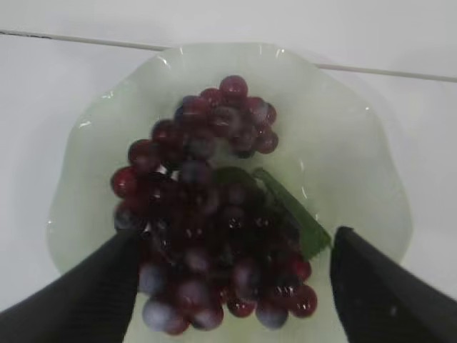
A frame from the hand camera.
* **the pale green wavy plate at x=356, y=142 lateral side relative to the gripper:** right
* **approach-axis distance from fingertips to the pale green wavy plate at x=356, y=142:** 0.17 metres
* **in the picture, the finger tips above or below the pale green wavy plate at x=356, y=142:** below
